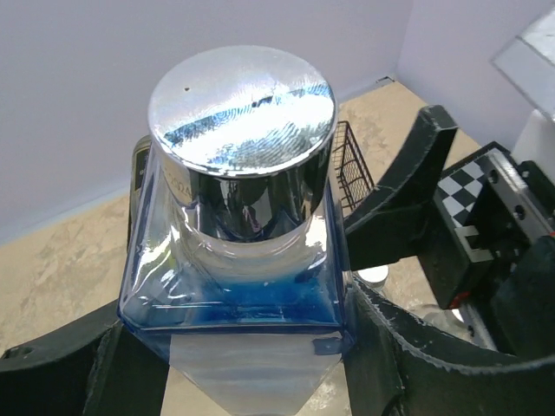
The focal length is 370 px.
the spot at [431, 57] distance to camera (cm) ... 86
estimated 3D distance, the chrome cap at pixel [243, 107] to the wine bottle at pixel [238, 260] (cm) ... 3
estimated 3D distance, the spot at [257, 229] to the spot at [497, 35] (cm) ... 84
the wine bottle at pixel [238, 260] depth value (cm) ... 8
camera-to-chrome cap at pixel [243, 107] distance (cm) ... 6
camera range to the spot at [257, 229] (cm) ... 7
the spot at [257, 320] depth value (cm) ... 8
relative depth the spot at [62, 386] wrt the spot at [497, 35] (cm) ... -65
